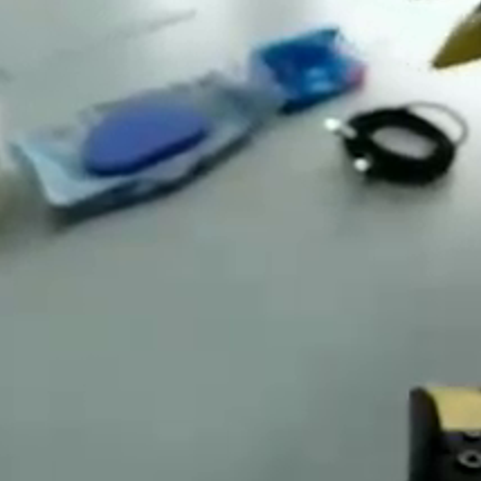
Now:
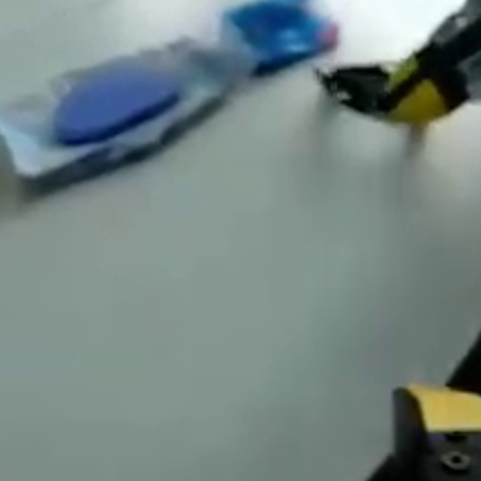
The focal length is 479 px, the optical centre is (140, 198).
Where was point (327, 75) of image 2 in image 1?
[353, 115]
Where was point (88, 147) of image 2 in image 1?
[117, 179]
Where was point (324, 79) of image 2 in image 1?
[351, 120]
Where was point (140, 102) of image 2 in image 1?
[169, 136]
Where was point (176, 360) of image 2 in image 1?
[196, 391]
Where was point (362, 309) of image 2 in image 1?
[380, 346]
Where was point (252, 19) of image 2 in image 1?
[281, 57]
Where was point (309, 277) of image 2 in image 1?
[329, 314]
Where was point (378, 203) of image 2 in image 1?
[399, 243]
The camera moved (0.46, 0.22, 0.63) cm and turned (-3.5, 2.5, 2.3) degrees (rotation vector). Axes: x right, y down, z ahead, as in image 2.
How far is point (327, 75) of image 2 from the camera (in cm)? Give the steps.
Match in image 1: (353, 115)
Lens distortion: too large to triangulate
Depth by eye: about 37.8 cm
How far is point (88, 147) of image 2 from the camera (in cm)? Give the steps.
Match in image 1: (117, 179)
Lens distortion: small
Without the rotation = (117, 179) rotated by (3.5, -2.5, -2.3) degrees = (95, 151)
Parallax in x = 95 - 88 = 7 px, too small to triangulate
Depth by eye: about 35.8 cm
